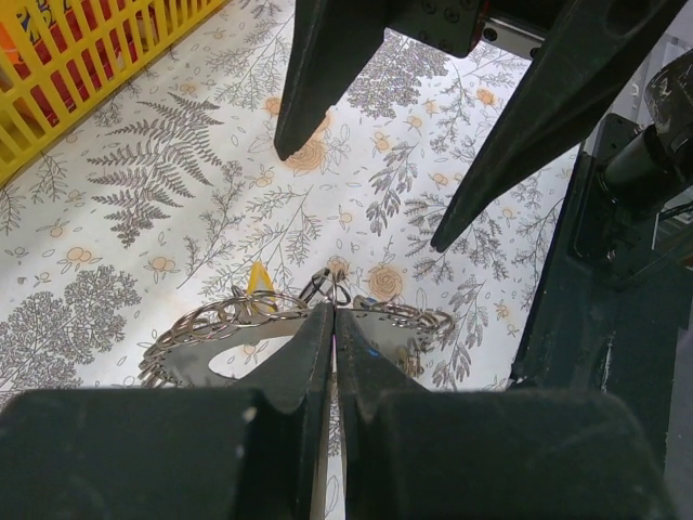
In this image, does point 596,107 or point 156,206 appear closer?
point 596,107

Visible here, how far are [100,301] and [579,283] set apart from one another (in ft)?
1.25

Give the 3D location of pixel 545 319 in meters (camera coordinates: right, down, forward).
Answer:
(0.168, 0.044, 0.342)

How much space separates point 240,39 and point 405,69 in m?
0.17

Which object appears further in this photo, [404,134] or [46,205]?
[404,134]

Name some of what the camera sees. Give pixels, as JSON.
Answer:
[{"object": "keyring", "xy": [218, 326]}]

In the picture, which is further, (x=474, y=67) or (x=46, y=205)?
(x=474, y=67)

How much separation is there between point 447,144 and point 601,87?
0.980ft

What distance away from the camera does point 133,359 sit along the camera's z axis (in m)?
0.28

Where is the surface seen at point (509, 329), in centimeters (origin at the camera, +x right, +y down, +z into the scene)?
(13.5, 5.2, 33.3)

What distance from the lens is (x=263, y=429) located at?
0.04 m

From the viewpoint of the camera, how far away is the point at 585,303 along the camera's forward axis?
1.160 feet

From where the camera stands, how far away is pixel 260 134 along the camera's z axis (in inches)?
14.85

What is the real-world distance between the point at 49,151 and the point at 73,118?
0.03 metres

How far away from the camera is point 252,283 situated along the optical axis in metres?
0.31

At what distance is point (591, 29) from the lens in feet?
0.35

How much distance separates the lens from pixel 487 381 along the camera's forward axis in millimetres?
312

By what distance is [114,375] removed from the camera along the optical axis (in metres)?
0.28
